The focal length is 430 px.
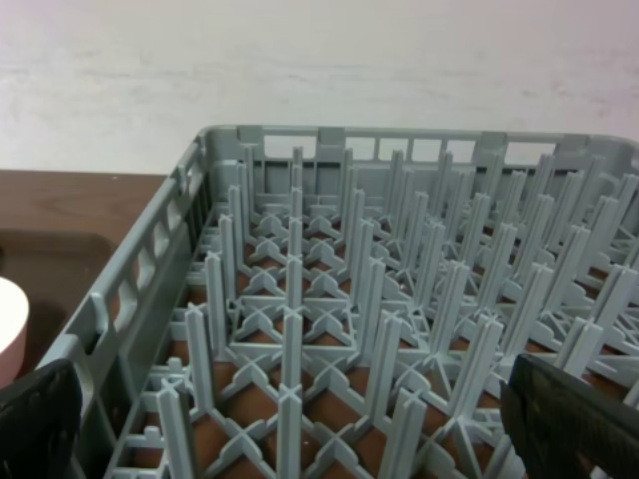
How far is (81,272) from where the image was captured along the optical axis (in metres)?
0.397

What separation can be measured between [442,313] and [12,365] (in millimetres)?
290

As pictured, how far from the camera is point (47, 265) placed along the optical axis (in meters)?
0.403

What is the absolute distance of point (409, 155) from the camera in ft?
1.695

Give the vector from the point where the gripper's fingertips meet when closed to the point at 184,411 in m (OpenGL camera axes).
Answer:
(-0.053, -0.044, -0.096)

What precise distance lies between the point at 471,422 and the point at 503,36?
0.458 metres

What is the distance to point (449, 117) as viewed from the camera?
0.579m

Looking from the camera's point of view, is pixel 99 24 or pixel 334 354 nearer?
pixel 334 354

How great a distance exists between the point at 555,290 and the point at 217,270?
271mm

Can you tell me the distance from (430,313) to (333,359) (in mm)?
95

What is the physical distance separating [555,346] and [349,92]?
377 millimetres

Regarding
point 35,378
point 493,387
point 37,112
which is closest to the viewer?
point 35,378

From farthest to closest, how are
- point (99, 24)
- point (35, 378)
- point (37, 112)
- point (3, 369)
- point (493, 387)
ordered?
point (37, 112) > point (99, 24) > point (493, 387) > point (3, 369) > point (35, 378)

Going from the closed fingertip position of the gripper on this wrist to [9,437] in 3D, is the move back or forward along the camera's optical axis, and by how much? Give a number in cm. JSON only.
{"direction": "back", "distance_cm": 2.8}

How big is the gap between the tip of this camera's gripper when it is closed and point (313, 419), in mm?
202

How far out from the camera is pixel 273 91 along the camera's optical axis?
55.9 centimetres

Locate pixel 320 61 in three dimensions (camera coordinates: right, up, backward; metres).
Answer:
(0.000, 0.223, -0.543)

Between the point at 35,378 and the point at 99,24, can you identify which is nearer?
the point at 35,378

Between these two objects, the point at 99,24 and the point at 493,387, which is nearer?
the point at 493,387

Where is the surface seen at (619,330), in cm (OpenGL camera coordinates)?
(22.7, -6.9, -34.4)

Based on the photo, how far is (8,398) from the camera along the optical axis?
6.8cm

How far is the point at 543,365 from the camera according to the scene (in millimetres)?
89

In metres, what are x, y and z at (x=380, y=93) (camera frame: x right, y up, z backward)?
(0.077, 0.188, -0.563)

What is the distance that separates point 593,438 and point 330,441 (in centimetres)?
19.6

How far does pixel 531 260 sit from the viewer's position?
412mm

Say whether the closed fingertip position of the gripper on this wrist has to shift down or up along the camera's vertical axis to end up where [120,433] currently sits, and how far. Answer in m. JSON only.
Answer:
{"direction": "down", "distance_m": 0.081}

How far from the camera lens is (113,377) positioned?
9.43 inches
